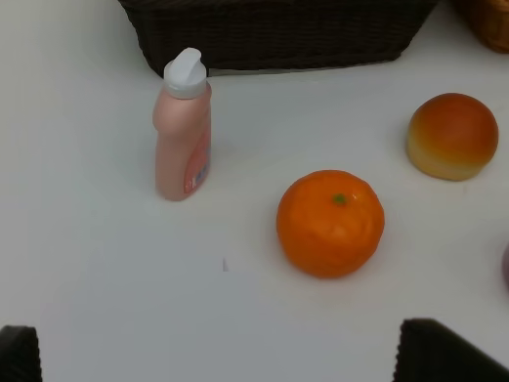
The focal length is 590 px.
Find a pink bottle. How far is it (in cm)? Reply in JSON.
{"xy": [182, 114], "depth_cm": 39.0}
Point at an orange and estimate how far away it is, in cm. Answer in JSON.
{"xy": [329, 215], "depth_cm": 38.5}
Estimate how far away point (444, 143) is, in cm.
45.0
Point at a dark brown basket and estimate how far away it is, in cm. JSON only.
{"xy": [251, 13], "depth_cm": 47.4}
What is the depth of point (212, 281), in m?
0.412
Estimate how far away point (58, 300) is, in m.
0.401
